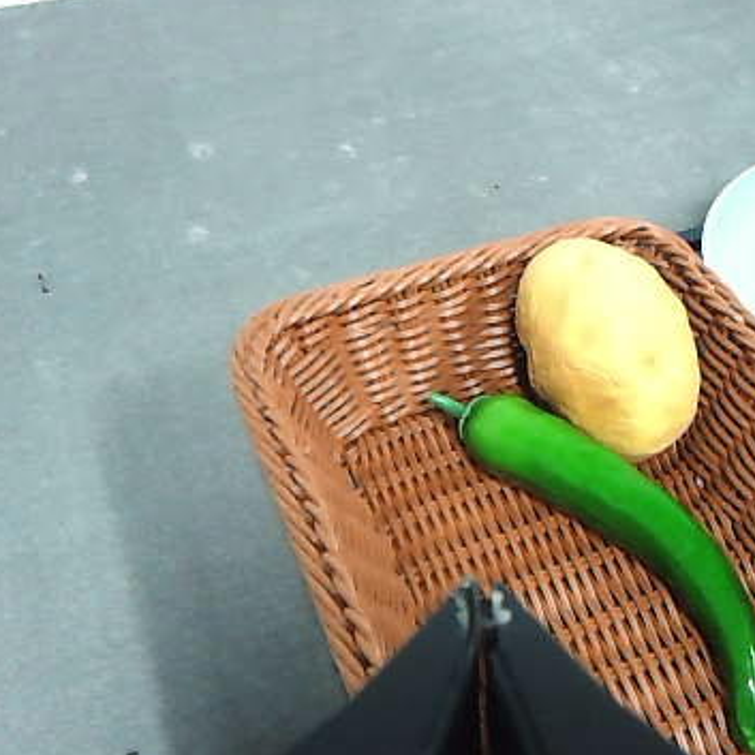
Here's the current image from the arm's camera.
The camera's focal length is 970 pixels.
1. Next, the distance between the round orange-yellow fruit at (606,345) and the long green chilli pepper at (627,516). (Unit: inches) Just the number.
2.5
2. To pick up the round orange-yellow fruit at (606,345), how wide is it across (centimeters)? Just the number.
8.4
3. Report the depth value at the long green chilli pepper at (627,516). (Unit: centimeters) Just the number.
35.1
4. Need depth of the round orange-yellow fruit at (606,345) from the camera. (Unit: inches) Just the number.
14.2
